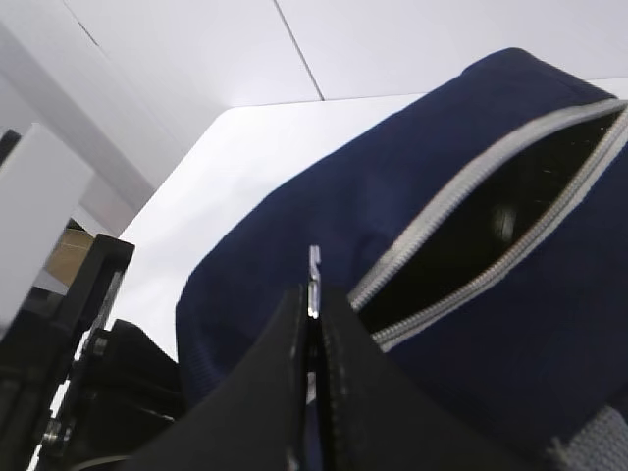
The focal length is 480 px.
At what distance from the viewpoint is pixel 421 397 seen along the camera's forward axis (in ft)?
0.240

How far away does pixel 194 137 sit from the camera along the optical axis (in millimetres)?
989

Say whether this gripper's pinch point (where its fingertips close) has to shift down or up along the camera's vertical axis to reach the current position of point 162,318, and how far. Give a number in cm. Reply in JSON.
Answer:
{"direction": "down", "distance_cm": 9.1}

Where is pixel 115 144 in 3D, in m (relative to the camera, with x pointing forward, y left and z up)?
(1.193, 0.495, 0.179)

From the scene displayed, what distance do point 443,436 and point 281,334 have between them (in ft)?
0.126

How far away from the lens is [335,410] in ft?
0.227

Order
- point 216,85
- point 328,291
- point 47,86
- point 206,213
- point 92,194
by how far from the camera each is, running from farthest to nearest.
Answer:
point 92,194, point 47,86, point 216,85, point 206,213, point 328,291

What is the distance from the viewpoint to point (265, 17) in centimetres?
65.3

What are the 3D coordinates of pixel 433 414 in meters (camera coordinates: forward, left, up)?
(0.068, -0.016, -0.028)

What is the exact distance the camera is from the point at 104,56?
0.913m

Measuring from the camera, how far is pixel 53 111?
1206mm

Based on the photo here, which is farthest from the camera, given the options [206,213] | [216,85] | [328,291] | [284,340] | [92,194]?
[92,194]

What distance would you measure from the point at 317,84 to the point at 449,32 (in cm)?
21.9

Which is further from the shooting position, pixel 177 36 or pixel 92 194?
pixel 92 194

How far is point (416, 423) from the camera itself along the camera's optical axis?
0.065 metres

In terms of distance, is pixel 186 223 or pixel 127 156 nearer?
pixel 186 223

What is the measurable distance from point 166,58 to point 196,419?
85.2cm

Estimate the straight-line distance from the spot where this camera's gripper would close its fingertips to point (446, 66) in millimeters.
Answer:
534

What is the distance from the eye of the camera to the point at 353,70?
0.656m

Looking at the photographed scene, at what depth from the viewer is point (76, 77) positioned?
102.6 centimetres

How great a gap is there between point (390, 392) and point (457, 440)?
14mm

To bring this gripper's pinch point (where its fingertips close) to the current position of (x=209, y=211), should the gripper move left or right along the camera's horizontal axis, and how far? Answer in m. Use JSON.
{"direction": "left", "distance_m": 0.145}

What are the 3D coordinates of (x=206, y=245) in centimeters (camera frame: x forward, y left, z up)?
(61.2, 14.0, -3.6)

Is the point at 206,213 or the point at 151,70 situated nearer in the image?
the point at 206,213

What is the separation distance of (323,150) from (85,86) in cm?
67.0

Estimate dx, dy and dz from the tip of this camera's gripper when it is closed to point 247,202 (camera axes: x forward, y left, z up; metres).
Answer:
(0.515, 0.090, 0.045)

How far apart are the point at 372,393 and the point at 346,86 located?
0.649 meters
